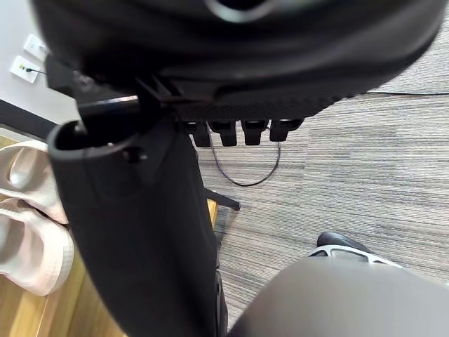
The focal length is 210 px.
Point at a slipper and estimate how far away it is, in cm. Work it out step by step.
Location: (36, 246)
Edge pixels: (36, 210), (36, 294)
Apparent size = 294 - 210 = 84 px
Physical size ~ 10.3 cm
Distance = focal length * physical size / apparent size = 210 * 10.3 / 84 = 25.8 cm
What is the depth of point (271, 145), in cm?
69.3
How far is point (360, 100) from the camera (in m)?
0.60
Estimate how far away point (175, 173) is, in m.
0.05
